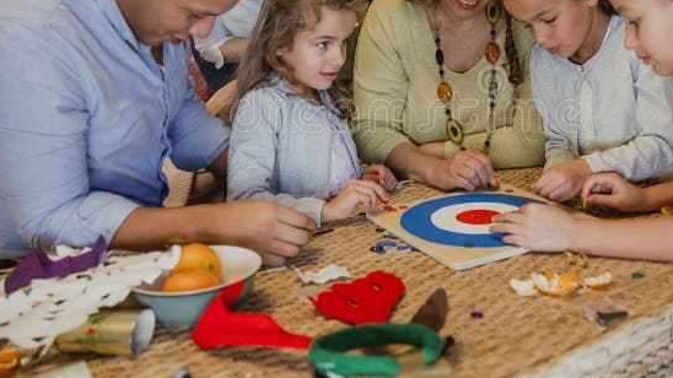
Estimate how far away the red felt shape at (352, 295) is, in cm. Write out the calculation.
Opposite edges: (320, 313), (405, 286)
Real size ≈ 11.1 cm
Apparent size = √((405 − 320)² + (313 − 286)²) = 89 px
Focal length ≈ 680 px
Depth = focal length × real size / apparent size = 680 × 11.1 / 89 = 84.8 cm
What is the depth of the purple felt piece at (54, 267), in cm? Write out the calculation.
Opposite edges: (5, 278), (107, 247)
Real size ≈ 13.9 cm
Apparent size = √((107 − 5)² + (278 − 247)²) = 107 px
Depth = focal length × real size / apparent size = 680 × 13.9 / 107 = 88.3 cm
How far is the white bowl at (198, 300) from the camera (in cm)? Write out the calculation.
Opposite edges: (154, 313), (259, 255)
Real size ≈ 14.0 cm
Apparent size = √((259 − 154)² + (313 − 255)²) = 120 px
Depth = focal length × real size / apparent size = 680 × 14.0 / 120 = 79.3 cm
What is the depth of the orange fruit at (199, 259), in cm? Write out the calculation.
Opposite edges: (171, 269), (221, 275)
Real size ≈ 6.2 cm
Apparent size = √((221 − 171)² + (275 − 269)²) = 50 px
Depth = focal length × real size / apparent size = 680 × 6.2 / 50 = 84.3 cm
